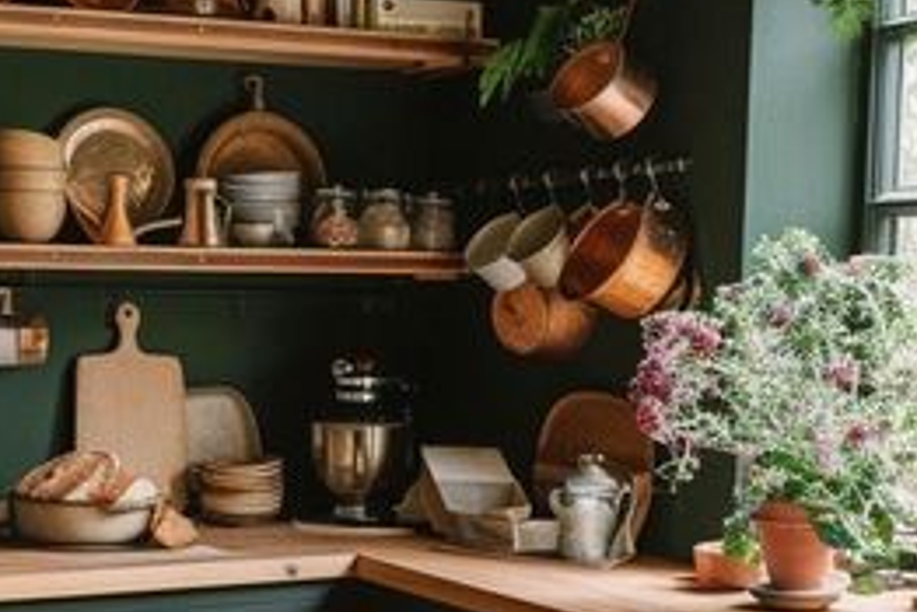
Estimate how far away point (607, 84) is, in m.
3.939
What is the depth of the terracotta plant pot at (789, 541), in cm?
328.5
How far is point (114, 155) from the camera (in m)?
4.418
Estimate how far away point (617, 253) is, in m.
3.908
